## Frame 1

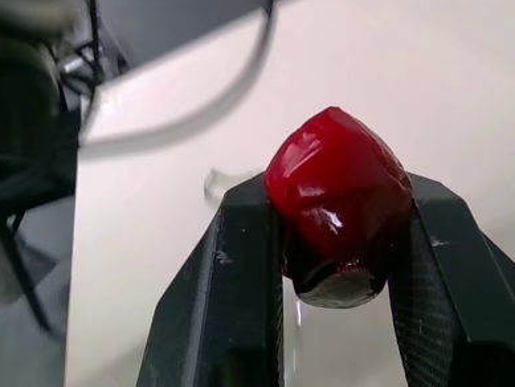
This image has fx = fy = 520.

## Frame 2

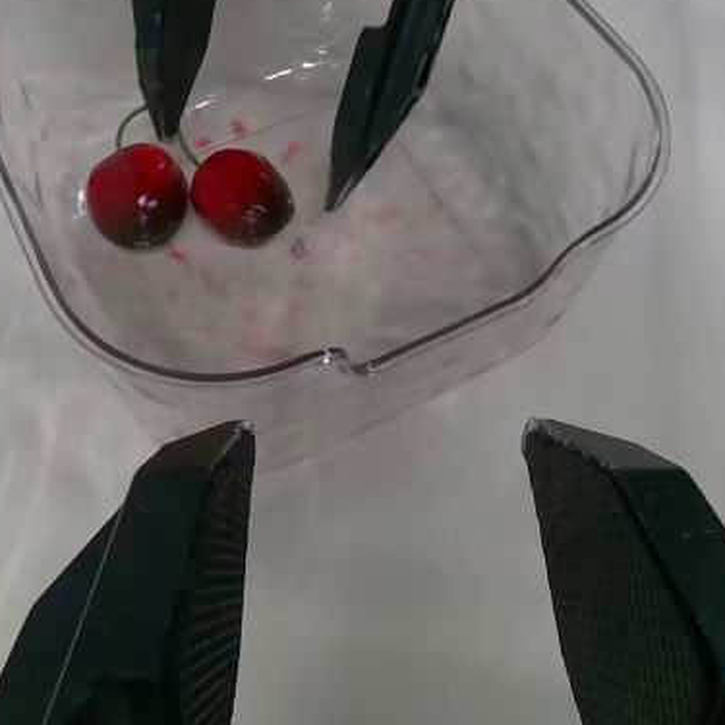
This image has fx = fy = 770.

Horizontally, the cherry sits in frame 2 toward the left.
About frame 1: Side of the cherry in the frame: right.
